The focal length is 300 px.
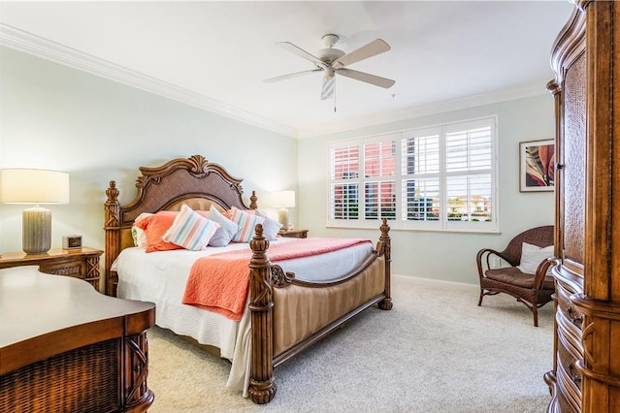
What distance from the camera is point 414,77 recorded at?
3.44 metres

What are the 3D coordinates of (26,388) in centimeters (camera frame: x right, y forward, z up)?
(-56, 60, -36)

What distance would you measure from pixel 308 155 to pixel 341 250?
10.3ft

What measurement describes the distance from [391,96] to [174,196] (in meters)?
3.05

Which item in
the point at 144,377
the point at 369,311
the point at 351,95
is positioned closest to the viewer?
the point at 144,377

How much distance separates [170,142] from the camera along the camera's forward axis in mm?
3762

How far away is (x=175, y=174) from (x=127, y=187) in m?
0.53

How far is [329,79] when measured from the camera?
2.75 meters

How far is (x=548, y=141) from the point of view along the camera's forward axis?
3.62 m

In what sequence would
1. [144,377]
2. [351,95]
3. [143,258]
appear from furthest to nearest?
[351,95]
[143,258]
[144,377]

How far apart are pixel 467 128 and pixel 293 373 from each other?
149 inches

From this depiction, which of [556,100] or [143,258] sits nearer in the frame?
[556,100]

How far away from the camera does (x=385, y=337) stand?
2675 mm

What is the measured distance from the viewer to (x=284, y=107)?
446 centimetres

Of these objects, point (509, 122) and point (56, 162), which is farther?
point (509, 122)

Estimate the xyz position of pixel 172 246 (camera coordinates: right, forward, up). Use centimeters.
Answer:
(-133, 293, -39)

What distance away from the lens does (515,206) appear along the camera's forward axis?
384 centimetres

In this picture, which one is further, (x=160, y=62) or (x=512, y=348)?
(x=160, y=62)

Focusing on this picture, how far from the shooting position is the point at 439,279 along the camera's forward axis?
4357 mm

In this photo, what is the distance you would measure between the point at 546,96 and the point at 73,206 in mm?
5292

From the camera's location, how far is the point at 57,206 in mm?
2867

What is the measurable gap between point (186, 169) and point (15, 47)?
1.79m

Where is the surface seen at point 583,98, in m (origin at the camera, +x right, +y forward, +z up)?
(0.92, 1.02, 0.36)
